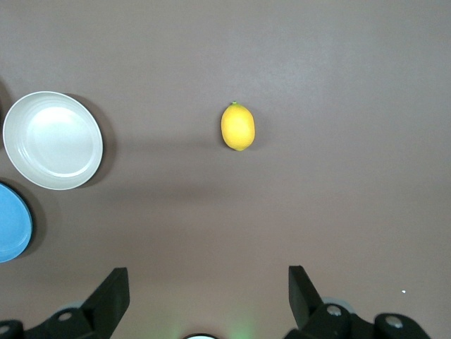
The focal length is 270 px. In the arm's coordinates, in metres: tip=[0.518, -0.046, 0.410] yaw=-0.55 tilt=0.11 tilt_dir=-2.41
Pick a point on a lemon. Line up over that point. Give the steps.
Lemon: at (237, 121)
Spot straight below the gripper: (226, 154)
Gap right in the image ≈ 0.022 m
Gap up in the image ≈ 0.070 m
Image right, in the arm's axes = (cos(yaw), sin(yaw)) = (cos(-0.55), sin(-0.55)) = (0.853, -0.523)
Image up, in the arm's axes = (-sin(yaw), cos(yaw)) = (0.523, 0.853)
Move = gap right × image right + gap up × image up = 0.022 × (0.853, -0.523) + 0.070 × (0.523, 0.853) = (0.055, 0.048) m
Target = tip + move = (0.518, -0.046) + (0.055, 0.048) = (0.573, 0.002) m
Length of the move = √(0.055² + 0.048²) = 0.073 m
Lined up before moving (within 0.02 m)? 0.073 ≥ 0.02, so no
